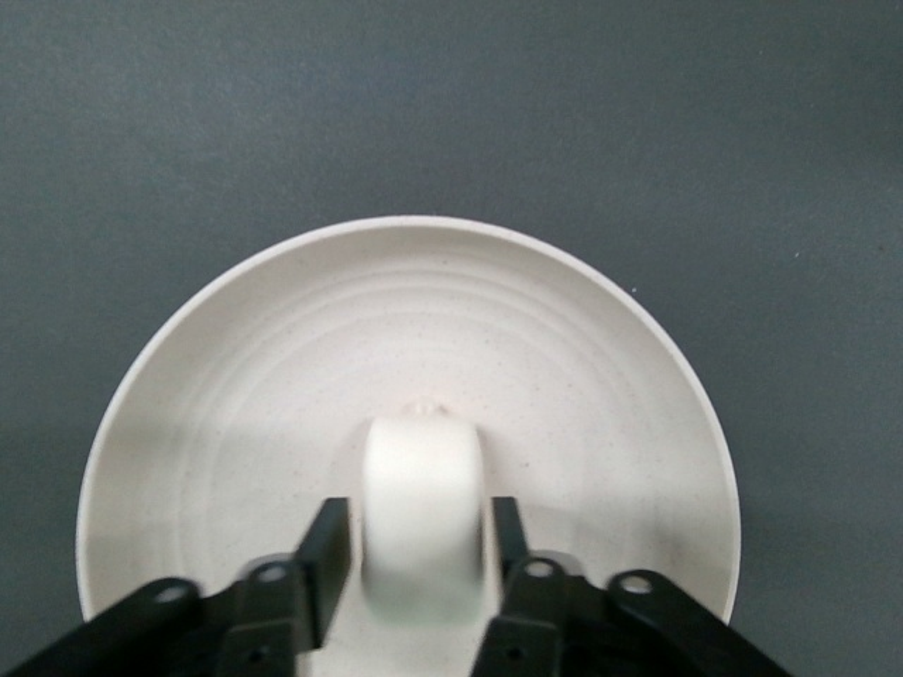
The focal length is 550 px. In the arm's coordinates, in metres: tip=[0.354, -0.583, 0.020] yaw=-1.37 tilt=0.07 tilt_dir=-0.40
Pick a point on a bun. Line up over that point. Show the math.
Bun: pixel (423, 494)
Where the gripper would land: (421, 551)
Offset right in the picture ~ 0.002 m
Offset up in the picture ~ 0.019 m
Picture right, in the arm's axes = (cos(yaw), sin(yaw)) = (cos(-1.37), sin(-1.37)) = (0.199, -0.980)
Picture up, in the arm's axes = (-sin(yaw), cos(yaw)) = (0.980, 0.199)
Move = offset right * picture right + offset up * picture up = 0.002 * (0.199, -0.980) + 0.019 * (0.980, 0.199) = (0.019, 0.002) m
Goal = tip + move = (0.354, -0.583) + (0.019, 0.002) = (0.373, -0.581) m
Length of the move = sqrt(0.019**2 + 0.002**2) = 0.019 m
Already lined up (within 0.02 m)? 0.019 < 0.02, so yes
